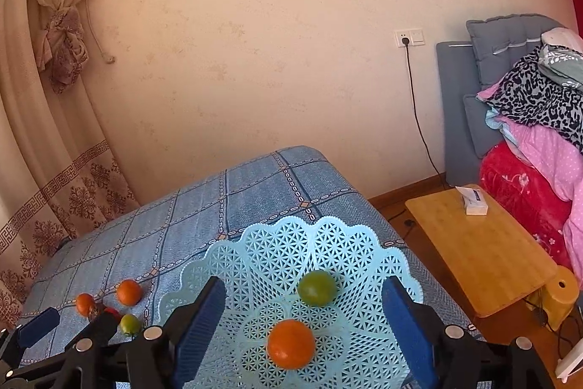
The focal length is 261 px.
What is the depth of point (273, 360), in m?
0.174
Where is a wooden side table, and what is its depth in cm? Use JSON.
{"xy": [482, 250], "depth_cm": 70.3}
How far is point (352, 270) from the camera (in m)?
0.235
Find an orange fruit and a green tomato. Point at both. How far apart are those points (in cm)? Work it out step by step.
Orange fruit: pixel (290, 343), depth ≈ 17.5 cm
Green tomato: pixel (316, 288), depth ≈ 21.7 cm
Gap in the image plane ≈ 3.8 cm
Depth gap = 21.7 - 17.5 = 4.2 cm
Total distance = sqrt(gap in the image plane^2 + depth gap^2) = sqrt(3.8^2 + 4.2^2) = 5.7 cm
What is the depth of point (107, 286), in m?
0.341
